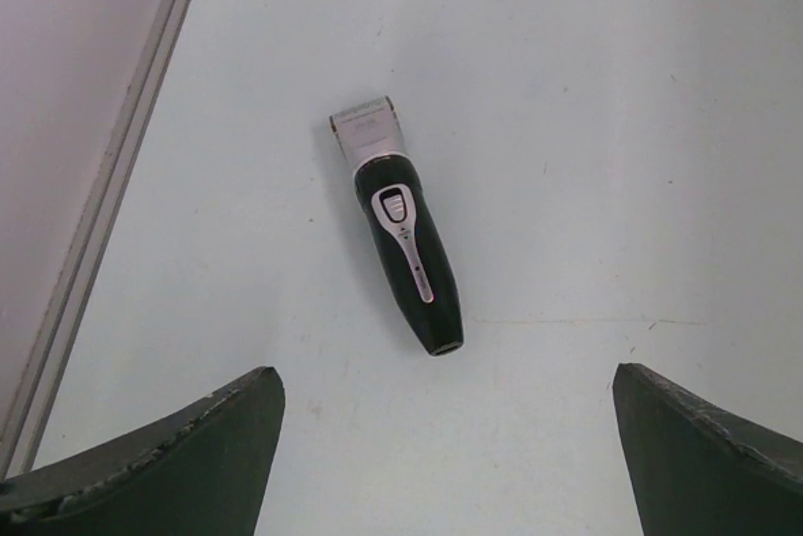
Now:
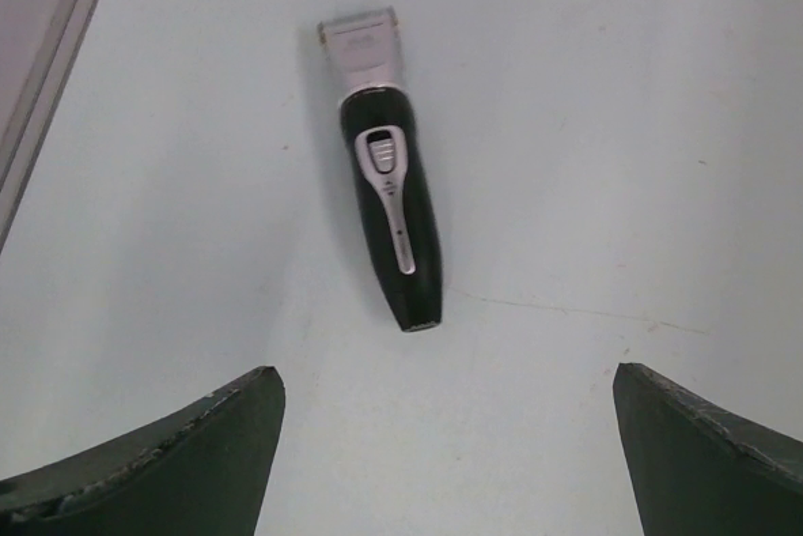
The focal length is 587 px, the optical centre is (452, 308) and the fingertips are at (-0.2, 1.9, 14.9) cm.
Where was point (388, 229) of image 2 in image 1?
[408, 267]
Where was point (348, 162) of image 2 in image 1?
[366, 220]
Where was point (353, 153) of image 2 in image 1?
[370, 209]
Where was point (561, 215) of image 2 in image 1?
[556, 242]
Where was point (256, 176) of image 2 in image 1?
[287, 245]
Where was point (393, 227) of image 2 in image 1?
[411, 265]
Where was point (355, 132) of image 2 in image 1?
[369, 194]
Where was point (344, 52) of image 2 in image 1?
[352, 134]
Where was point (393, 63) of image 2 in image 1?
[394, 136]
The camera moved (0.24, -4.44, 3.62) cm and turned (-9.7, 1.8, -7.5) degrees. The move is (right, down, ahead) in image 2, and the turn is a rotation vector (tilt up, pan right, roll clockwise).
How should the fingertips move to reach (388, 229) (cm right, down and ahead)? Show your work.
Same point in image 1: (408, 267)
Lens distortion: small
With the camera's turn undone = (408, 267) rotated by (9.7, -1.8, 7.5) degrees = (400, 158)
Disparity in y = 158 − 229 = -71 px
Pixels from centre = 158 − 308 = -150 px
Depth = (focal length × move down − pixels from centre × move ahead) / disparity = (587 × (-4.44) − (-150) × 3.62) / (-71) = (-2606.28 − (-543)) / (-71) = -2063.28 / (-71) = 29.1 cm
Right of the camera = (x − centre x) × depth / focal length = (388 − 452) × 29.1 / 587 = -3.2 cm
Down from the camera = (y − centre y) × depth / focal length = (229 − 308) × 29.1 / 587 = -3.9 cm
Offset = (right, down, depth) − fingertips = (-3.2, -3.9, 29.1) − (-0.2, 1.9, 14.9) = (-3.0, -5.8, 14.2) cm
Between the fingers? no
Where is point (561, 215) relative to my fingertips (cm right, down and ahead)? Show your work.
Same point in image 1: (556, 242)
Lens distortion: small
With the camera's turn undone = (556, 242) rotated by (9.7, -1.8, 7.5) degrees = (555, 153)
Disparity in y = 153 − 215 = -62 px
Pixels from centre = 153 − 308 = -155 px
Depth = (focal length × move down − pixels from centre × move ahead) / disparity = (587 × (-4.44) − (-155) × 3.62) / (-62) = (-2606.28 − (-561.1)) / (-62) = -2045.18 / (-62) = 33.0 cm
Right of the camera = (x − centre x) × depth / focal length = (561 − 452) × 33.0 / 587 = 6.1 cm
Down from the camera = (y − centre y) × depth / focal length = (215 − 308) × 33.0 / 587 = -5.2 cm
Offset = (right, down, depth) − fingertips = (6.1, -5.2, 33.0) − (-0.2, 1.9, 14.9) = (6.3, -7.1, 18.1) cm
Between the fingers? no
